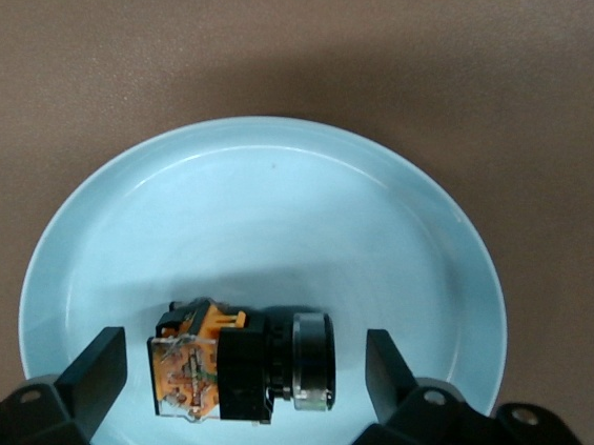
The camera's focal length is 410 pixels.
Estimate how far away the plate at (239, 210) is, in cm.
14.9
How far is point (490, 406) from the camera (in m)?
0.155
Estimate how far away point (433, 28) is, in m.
0.143
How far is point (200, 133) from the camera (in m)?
0.138
